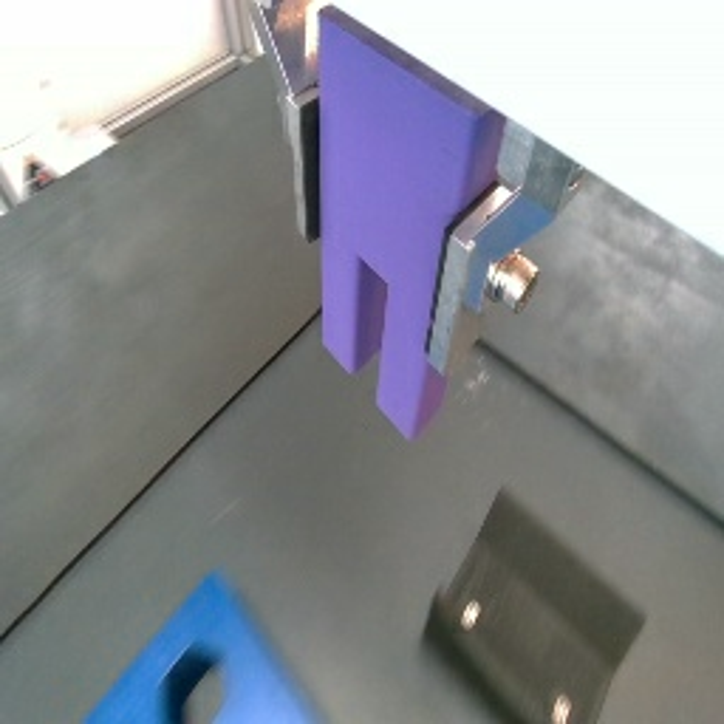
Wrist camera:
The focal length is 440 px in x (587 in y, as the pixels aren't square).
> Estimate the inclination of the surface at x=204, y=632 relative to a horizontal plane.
1°.
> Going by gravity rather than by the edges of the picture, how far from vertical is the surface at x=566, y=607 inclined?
40°.
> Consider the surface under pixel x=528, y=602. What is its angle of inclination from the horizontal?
2°.
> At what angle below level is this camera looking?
51°.
